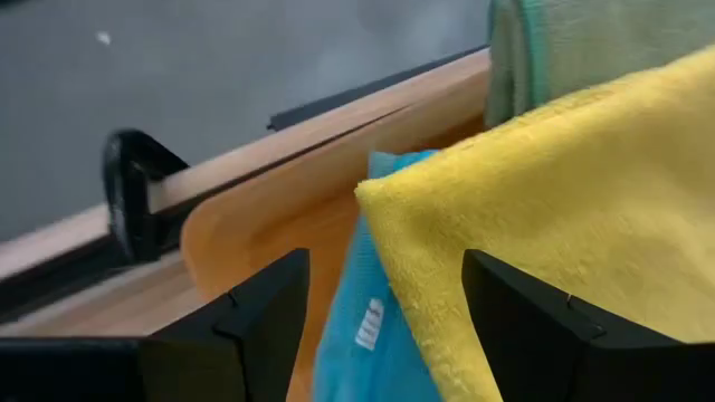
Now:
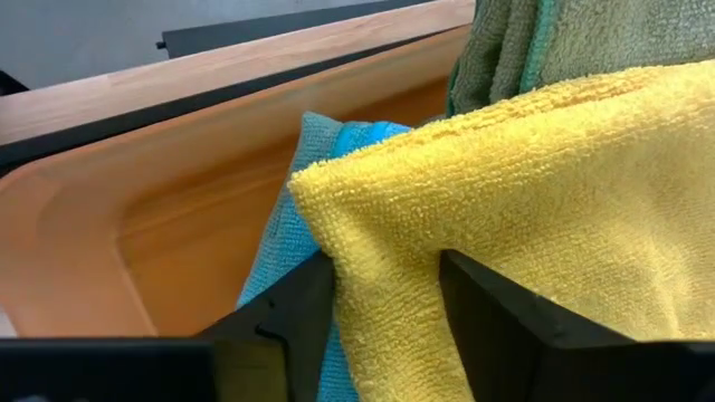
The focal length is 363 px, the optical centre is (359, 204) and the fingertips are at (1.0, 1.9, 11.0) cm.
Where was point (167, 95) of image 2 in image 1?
[276, 155]
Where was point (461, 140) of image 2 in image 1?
[482, 149]
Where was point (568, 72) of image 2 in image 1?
[574, 88]
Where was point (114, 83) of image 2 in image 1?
[245, 154]
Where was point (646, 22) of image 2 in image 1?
[639, 37]
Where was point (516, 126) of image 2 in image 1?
[524, 133]
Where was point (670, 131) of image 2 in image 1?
[658, 116]
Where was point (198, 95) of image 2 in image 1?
[295, 152]
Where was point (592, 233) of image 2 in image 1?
[609, 211]
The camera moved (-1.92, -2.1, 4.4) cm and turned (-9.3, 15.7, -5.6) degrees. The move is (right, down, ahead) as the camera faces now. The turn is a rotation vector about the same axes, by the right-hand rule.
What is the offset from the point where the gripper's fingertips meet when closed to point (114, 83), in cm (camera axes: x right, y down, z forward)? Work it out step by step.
In image 1: (245, 154)
Lens distortion: small, but there's too little parallax to triangulate reliably
Estimated depth: about 15.1 cm
Right of the camera = (x - centre x) * depth / focal length = (114 - 359) * 15.1 / 363 = -10.2 cm
Down from the camera = (y - centre y) * depth / focal length = (83 - 204) * 15.1 / 363 = -5.0 cm
Offset = (right, down, depth) - fingertips = (-10.2, -5.0, 15.1) - (1.0, 1.9, 11.0) = (-11.2, -6.9, 4.1) cm
Between the fingers? no
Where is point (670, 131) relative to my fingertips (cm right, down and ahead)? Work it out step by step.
In image 1: (658, 116)
Lens distortion: small
With the camera's turn undone = (658, 116) rotated by (9.3, -15.7, 5.6) degrees = (536, 93)
Disparity in x = 536 - 670 = -134 px
Pixels from centre = 536 - 359 = 177 px
Depth = (focal length * move right - pixels from centre * move ahead) / disparity = (363 * (-1.92) - 177 * 4.4) / (-134) = (-696.96 - 778.8) / (-134) = -1475.76 / (-134) = 11.0 cm
Right of the camera: about 9.6 cm
Down from the camera: about -2.2 cm
Offset = (right, down, depth) - fingertips = (9.6, -2.2, 11.0) - (1.0, 1.9, 11.0) = (8.6, -4.1, 0.0) cm
Between the fingers? no
